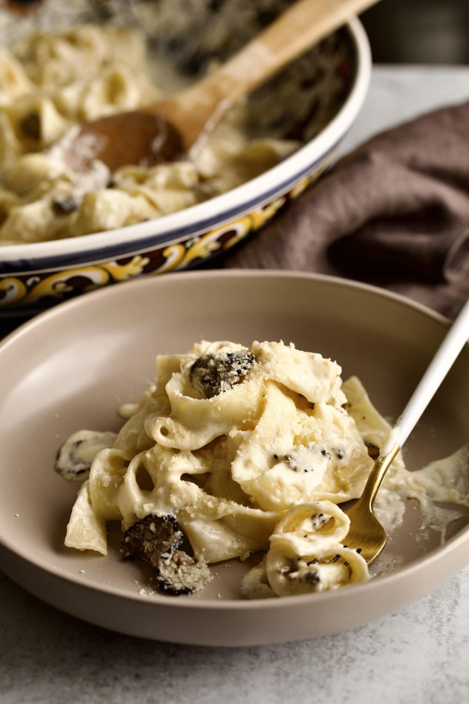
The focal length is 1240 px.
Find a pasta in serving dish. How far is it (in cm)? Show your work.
Location: (233, 470)
Edges: (79, 492), (399, 456)
Size in pixels = sqrt((399 - 79)**2 + (492 - 456)**2) = 322 px
Actual size ~ 13.1 cm
Depth = focal length * actual size / size in pixels = 1240 * 13.1 / 322 = 50.4 cm
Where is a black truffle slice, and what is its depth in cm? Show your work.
Location: (166, 554)
Edges: (135, 523), (199, 589)
Size in pixels = sqrt((199 - 135)**2 + (589 - 523)**2) = 92 px
Actual size ~ 3.6 cm
Depth = focal length * actual size / size in pixels = 1240 * 3.6 / 92 = 48.5 cm
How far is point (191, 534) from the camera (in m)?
0.486
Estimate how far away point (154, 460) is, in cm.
50.4
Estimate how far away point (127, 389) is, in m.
0.591
